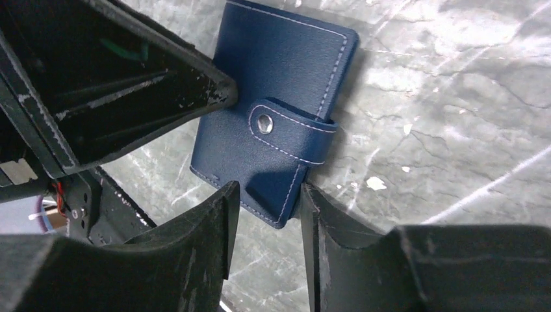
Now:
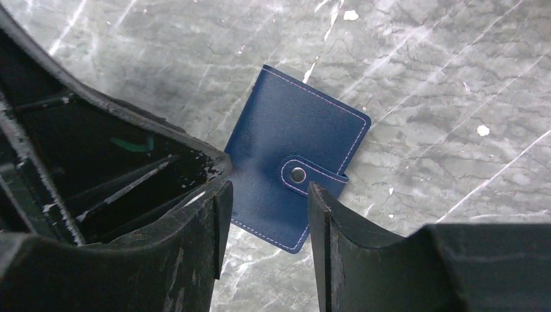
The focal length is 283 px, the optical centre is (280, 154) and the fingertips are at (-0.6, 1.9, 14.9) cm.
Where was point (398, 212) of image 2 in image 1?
[418, 163]
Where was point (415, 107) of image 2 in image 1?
out of view
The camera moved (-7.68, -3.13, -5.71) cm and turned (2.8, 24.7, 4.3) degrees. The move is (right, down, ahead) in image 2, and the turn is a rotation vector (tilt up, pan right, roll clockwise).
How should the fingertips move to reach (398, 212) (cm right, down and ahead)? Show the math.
In image 1: (418, 163)
Lens distortion: small
With the camera's turn undone = (418, 163) rotated by (-2.8, -24.7, -4.3) degrees = (287, 170)
Shift in x = 287 - 398 = -111 px
Pixels from centre = 287 - 280 = 7 px
Depth = (focal length * move right - pixels from centre * move ahead) / shift = (283 * (-7.68) - 7 * (-5.71)) / (-111) = (-2173.44 - (-39.97)) / (-111) = -2133.47 / (-111) = 19.2 cm
Right of the camera = (x - centre x) * depth / focal length = (398 - 280) * 19.2 / 283 = 8.0 cm
Down from the camera = (y - centre y) * depth / focal length = (212 - 154) * 19.2 / 283 = 3.9 cm
From the fingertips = (right, down, depth) - fingertips = (8.0, 3.9, 19.2) - (-0.6, 1.9, 14.9) = (8.6, 2.0, 4.3) cm
If I closed now, would that point be between the fingertips? no
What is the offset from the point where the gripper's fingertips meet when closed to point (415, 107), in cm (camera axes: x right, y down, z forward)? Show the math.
In image 1: out of view, so can't triangulate
Depth by eye ≈ 18.2 cm
Right of the camera = (x - centre x) * depth / focal length = (415 - 280) * 18.2 / 283 = 8.7 cm
Down from the camera = (y - centre y) * depth / focal length = (107 - 154) * 18.2 / 283 = -3.0 cm
From the fingertips = (right, down, depth) - fingertips = (8.7, -3.0, 18.2) - (-0.6, 1.9, 14.9) = (9.3, -4.9, 3.3) cm
If I closed now, would that point be between the fingertips? no
